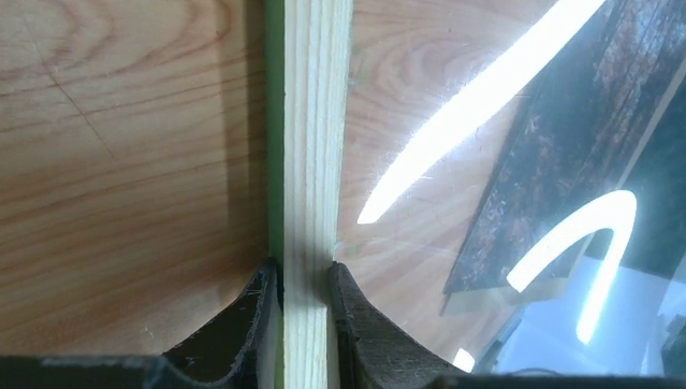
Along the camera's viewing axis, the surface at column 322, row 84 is 125 mm out.
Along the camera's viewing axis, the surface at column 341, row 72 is 128 mm out.
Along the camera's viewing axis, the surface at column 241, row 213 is 133 mm out.
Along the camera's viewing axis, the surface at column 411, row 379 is 66 mm out.
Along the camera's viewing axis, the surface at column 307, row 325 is 149 mm out.
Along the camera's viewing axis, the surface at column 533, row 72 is 317 mm out.
